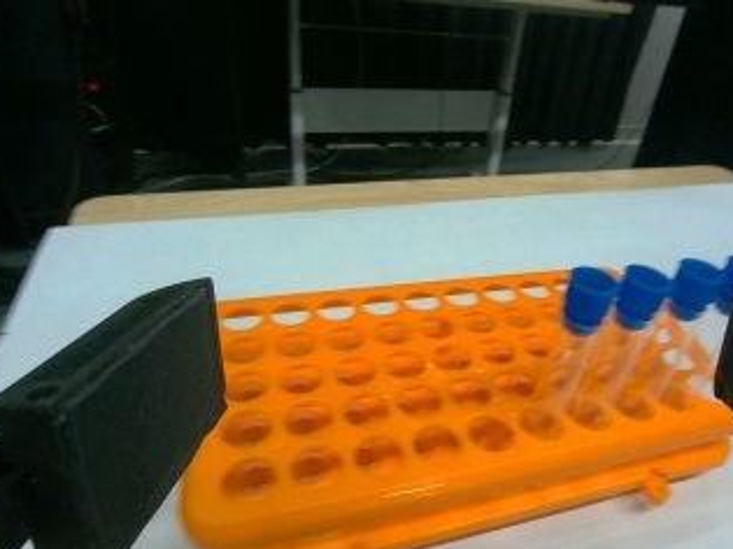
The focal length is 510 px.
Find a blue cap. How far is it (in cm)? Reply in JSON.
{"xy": [594, 287], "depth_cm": 17.0}
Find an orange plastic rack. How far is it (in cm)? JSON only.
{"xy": [368, 459], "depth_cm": 18.9}
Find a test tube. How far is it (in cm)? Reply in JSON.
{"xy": [645, 284], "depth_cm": 17.2}
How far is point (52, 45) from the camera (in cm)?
111.7
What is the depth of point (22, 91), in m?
1.115
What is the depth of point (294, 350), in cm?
23.5
